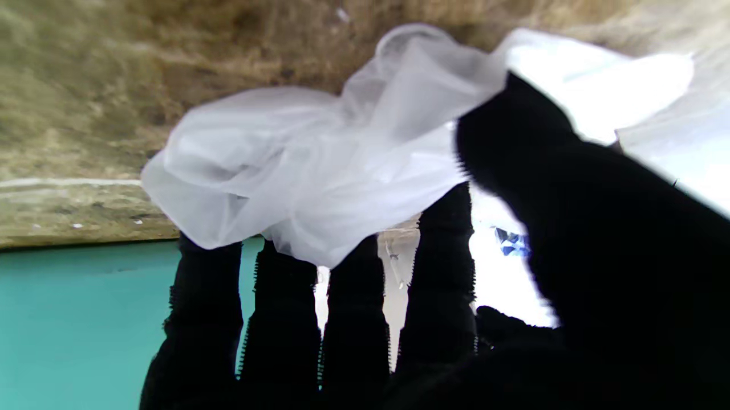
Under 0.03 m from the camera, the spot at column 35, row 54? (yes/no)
No.
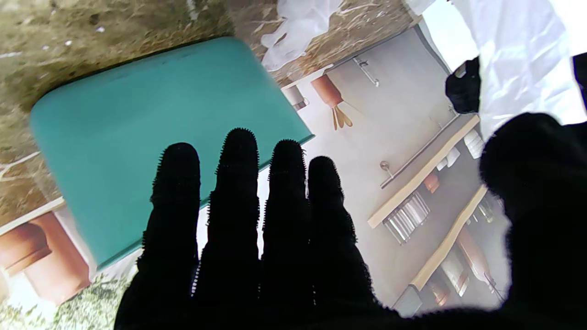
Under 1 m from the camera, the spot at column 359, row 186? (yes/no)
Yes.
